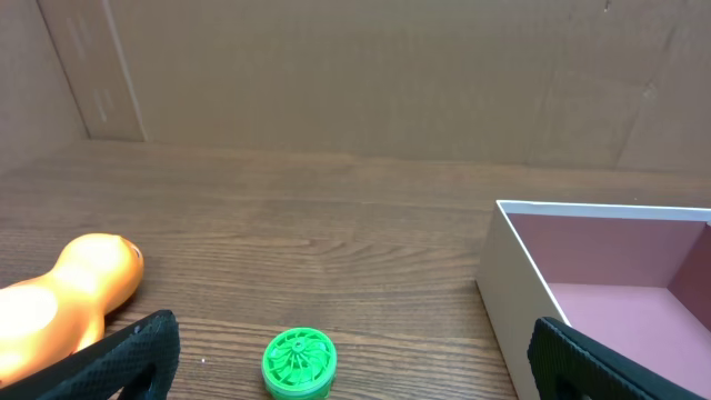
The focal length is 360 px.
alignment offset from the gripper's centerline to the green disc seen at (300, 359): Left: 3.8 cm / down: 13.1 cm.
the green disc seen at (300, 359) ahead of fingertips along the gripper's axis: 10.1 cm.
